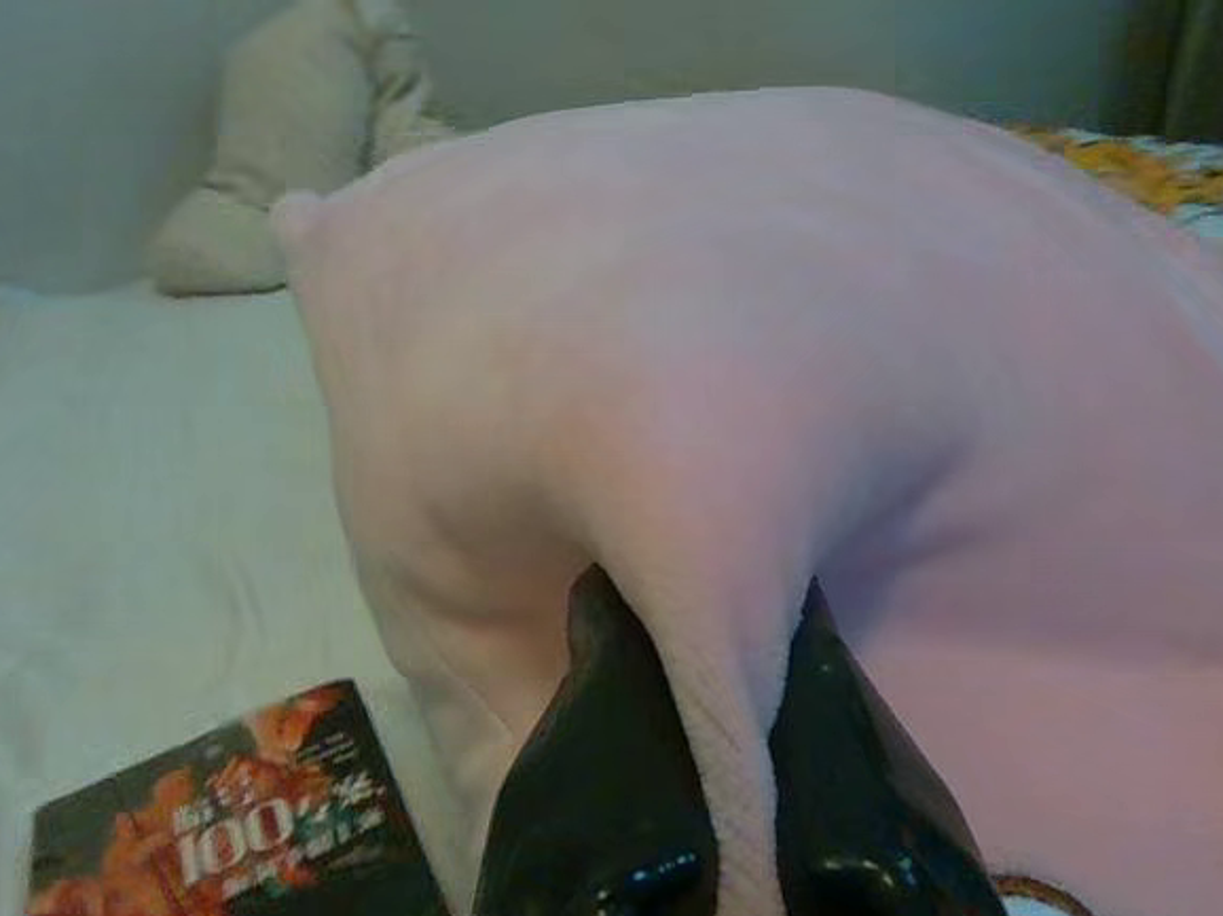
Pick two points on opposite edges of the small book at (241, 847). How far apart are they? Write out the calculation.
Real span ≈ 17.1 cm
Endpoints: (32, 847), (422, 847)
Span in pixels = 422 − 32 = 390 px
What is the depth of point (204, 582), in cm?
54.5
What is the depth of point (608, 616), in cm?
6.8
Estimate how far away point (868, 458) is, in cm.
9.0
